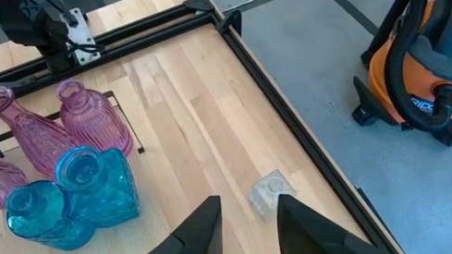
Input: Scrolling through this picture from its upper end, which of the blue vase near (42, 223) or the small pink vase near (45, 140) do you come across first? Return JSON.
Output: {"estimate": "the small pink vase"}
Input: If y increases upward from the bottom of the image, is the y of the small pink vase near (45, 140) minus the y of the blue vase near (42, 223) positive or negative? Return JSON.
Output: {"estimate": "positive"}
